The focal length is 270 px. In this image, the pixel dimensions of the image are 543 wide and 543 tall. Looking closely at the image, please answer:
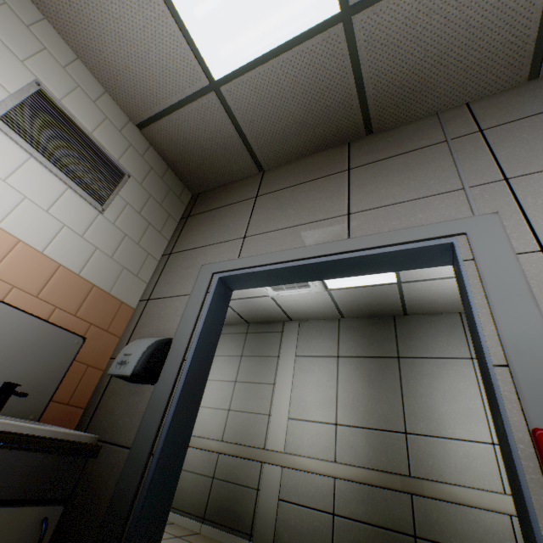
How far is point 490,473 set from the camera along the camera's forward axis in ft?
9.93

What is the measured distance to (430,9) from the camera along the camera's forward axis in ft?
5.15

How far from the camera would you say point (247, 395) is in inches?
190

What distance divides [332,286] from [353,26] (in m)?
2.99

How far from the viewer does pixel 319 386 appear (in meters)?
4.39

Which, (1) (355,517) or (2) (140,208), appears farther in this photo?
(1) (355,517)

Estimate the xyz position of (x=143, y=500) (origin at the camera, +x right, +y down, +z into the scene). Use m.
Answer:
(-0.61, 1.09, 1.29)

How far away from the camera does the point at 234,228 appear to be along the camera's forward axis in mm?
2281

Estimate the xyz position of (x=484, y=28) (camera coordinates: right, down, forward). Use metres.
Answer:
(1.25, -1.43, 1.59)

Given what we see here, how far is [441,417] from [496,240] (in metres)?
3.24

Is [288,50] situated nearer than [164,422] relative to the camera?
No

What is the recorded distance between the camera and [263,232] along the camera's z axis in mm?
2080

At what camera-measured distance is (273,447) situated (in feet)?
13.6

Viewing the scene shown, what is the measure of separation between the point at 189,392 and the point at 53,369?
2.87 ft

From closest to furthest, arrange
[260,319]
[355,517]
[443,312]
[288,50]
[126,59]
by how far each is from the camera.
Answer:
1. [288,50]
2. [126,59]
3. [355,517]
4. [443,312]
5. [260,319]

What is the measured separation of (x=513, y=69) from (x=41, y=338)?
11.1ft

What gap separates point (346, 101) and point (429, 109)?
0.60 meters

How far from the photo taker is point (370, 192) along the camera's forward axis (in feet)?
5.97

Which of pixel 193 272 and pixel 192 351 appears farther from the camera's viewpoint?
pixel 193 272

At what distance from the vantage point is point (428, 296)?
3883 millimetres

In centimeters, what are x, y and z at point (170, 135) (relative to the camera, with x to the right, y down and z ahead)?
(-93, -125, 249)

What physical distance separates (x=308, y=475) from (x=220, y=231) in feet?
11.8

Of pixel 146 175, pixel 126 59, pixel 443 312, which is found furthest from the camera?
pixel 443 312
